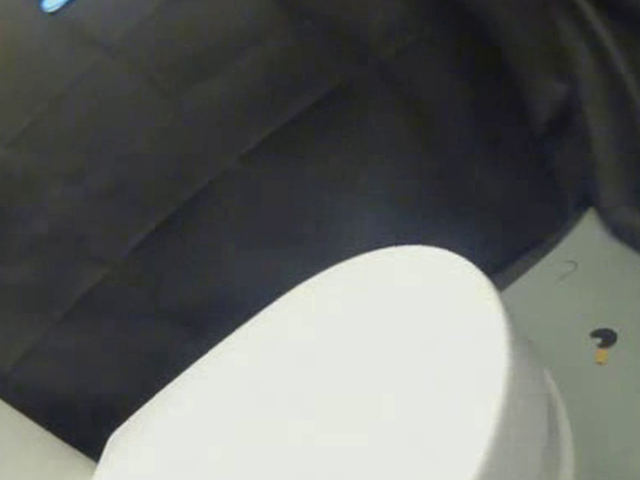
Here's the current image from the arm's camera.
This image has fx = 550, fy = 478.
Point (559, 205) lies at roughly 121.9cm from the camera.
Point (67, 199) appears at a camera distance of 104.4cm.
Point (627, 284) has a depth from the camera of 88.3cm.
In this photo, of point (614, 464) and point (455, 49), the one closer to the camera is point (614, 464).
